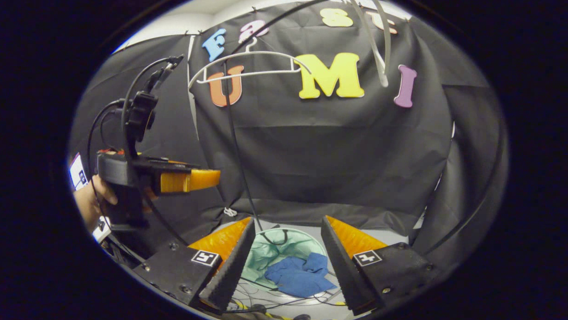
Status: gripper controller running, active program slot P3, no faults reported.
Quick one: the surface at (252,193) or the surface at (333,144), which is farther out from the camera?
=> The surface at (252,193)
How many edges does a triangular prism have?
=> A triangular prism has nine edges.
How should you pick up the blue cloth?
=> Pinch a fold and lift gently.
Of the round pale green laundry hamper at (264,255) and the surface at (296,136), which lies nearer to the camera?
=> The round pale green laundry hamper at (264,255)
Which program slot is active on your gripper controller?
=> The active program slot is P3.
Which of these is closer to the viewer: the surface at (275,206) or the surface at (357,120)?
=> The surface at (357,120)
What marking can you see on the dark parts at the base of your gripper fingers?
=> Each one carries a small square black-and-white marker tag.
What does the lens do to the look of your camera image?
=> Fisheye distortion with dark, rounded edges.
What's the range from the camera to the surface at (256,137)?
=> 86.4 cm
